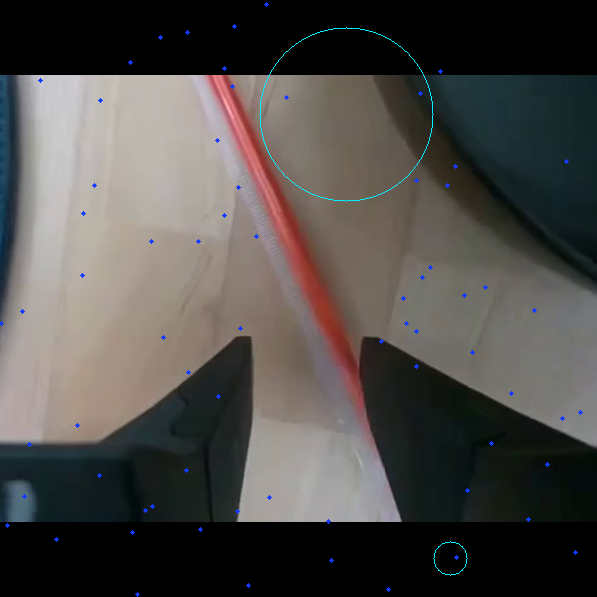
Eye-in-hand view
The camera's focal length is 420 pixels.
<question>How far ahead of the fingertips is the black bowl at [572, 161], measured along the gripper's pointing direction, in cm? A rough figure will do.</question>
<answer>2</answer>
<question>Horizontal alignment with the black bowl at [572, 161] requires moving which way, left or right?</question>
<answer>right</answer>
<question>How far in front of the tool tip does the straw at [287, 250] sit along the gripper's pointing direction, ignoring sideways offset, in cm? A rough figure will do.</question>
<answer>3</answer>
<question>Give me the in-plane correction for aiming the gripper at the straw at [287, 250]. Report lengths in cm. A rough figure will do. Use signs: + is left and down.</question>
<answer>(+0, -2)</answer>
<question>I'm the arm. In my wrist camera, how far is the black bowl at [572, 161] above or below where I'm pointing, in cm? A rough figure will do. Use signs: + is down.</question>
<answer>-5</answer>
